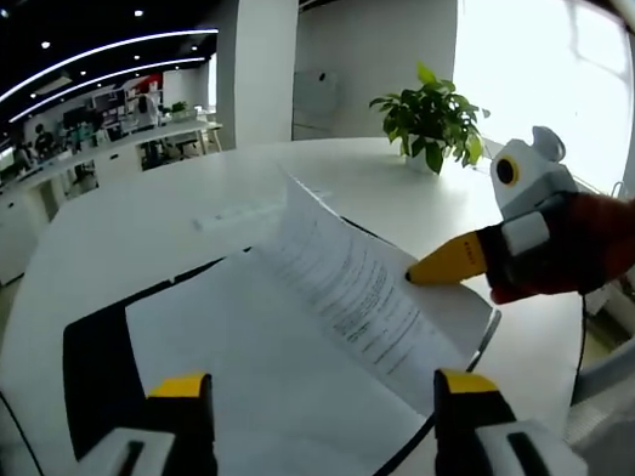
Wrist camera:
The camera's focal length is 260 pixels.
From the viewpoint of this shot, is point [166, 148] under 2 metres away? No.
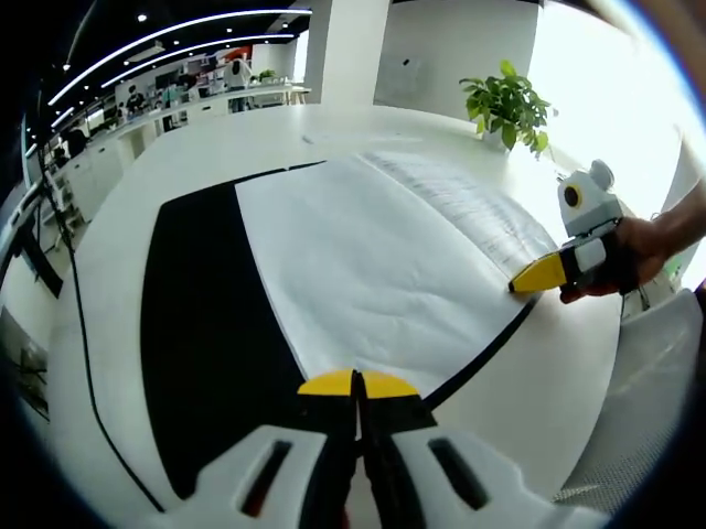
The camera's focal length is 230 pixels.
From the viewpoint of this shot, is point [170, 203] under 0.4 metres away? Yes.
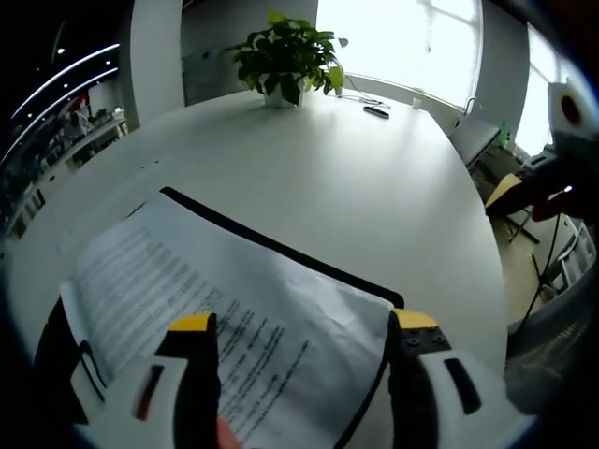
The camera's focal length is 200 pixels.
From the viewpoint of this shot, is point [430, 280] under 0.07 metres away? No.
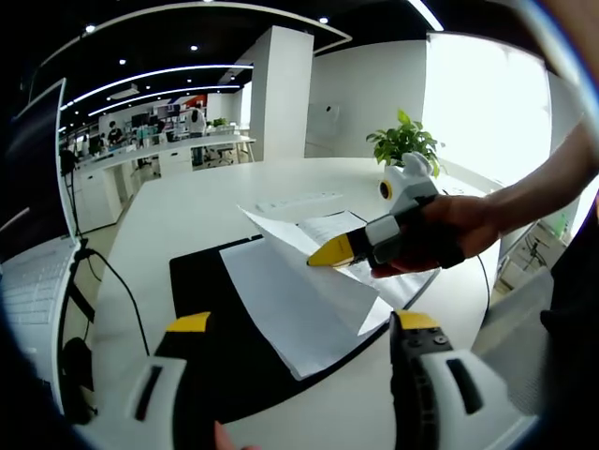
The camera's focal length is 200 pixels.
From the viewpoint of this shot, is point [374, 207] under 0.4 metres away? No.
